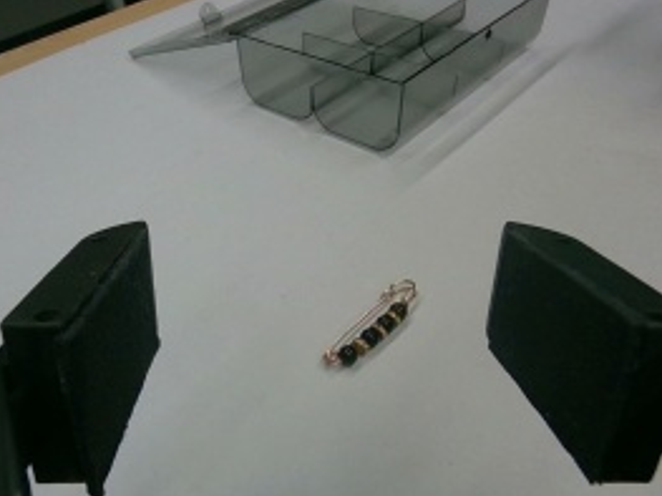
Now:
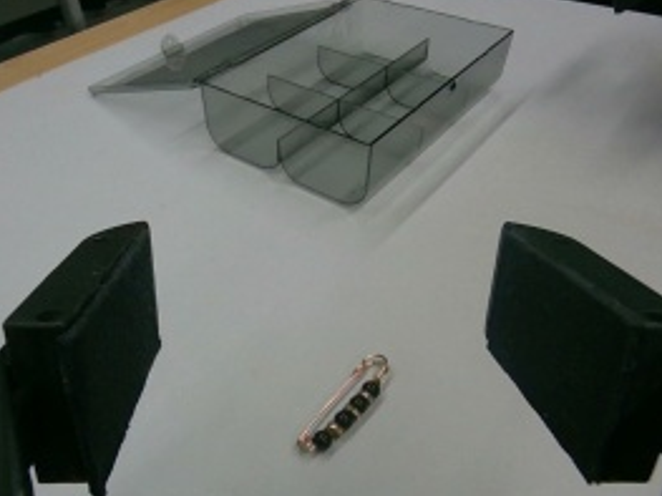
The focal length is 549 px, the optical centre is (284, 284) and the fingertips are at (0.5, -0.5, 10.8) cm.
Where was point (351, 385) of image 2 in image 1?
[379, 308]
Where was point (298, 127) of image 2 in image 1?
[333, 76]
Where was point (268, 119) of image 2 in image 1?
[304, 76]
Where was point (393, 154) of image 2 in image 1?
[426, 105]
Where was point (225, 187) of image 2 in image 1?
[256, 138]
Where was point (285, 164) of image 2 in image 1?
[318, 114]
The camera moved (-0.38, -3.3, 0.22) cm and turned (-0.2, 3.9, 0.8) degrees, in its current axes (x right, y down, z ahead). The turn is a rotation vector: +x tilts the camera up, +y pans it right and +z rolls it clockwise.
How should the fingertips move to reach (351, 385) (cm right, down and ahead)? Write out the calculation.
Same point in image 1: (379, 308)
Lens distortion: small
Without the rotation = (379, 308) rotated by (0.2, -3.9, -0.8) degrees = (341, 305)
Disparity in y = 305 - 385 = -80 px
Pixels from centre = 305 - 284 = 21 px
Depth = (focal length × move down - pixels from centre × move ahead) / disparity = (549 × (-3.3) - 21 × 0.22) / (-80) = (-1811.7 - 4.62) / (-80) = -1816.32 / (-80) = 22.7 cm
Right of the camera = (x - centre x) × depth / focal length = (351 - 284) × 22.7 / 549 = 2.8 cm
Down from the camera = (y - centre y) × depth / focal length = (385 - 284) × 22.7 / 549 = 4.2 cm
Offset = (right, down, depth) - fingertips = (2.8, 4.2, 22.7) - (0.5, -0.5, 10.8) = (2.3, 4.7, 11.9) cm
Would the fingertips close on that exact spot? no
